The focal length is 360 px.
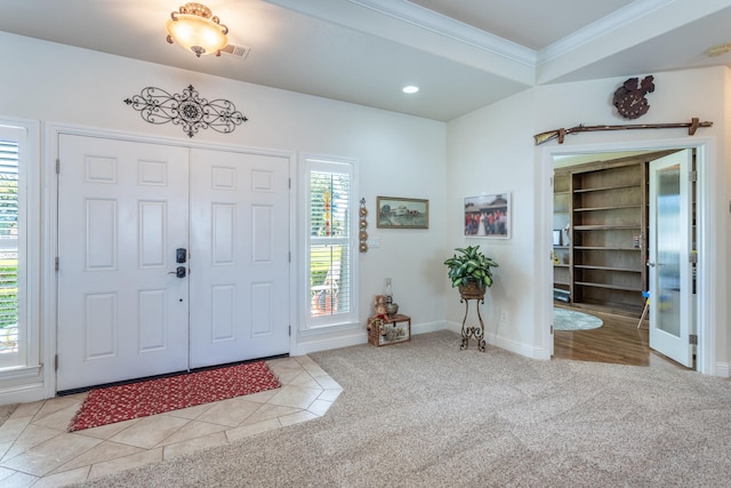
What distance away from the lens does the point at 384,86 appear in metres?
3.55

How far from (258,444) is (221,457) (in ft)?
0.72

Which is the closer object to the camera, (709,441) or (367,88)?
(709,441)

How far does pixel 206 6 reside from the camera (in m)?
2.32

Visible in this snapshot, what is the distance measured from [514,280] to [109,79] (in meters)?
4.24

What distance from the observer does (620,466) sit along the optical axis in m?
1.93

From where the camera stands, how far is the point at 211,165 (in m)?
3.33

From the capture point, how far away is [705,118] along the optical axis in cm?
318

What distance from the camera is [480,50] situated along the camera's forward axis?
10.5 ft

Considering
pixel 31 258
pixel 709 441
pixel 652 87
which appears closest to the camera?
pixel 709 441

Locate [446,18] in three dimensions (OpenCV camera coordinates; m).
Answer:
(0.67, -1.86, 2.94)

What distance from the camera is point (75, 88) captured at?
2.86m

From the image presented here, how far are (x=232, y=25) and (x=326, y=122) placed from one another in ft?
4.75

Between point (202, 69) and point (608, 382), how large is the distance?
177 inches

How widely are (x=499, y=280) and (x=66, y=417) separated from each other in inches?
157

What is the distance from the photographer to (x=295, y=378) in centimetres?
313

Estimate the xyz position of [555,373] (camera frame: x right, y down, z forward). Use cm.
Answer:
(174, 118, 324)

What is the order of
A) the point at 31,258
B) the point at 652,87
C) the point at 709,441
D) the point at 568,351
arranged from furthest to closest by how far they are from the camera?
the point at 568,351
the point at 652,87
the point at 31,258
the point at 709,441

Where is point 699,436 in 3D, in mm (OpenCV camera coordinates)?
(2081, 1195, 2213)

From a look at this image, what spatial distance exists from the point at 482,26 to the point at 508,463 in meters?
3.28

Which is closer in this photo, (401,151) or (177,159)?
(177,159)

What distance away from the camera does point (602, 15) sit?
2.87m
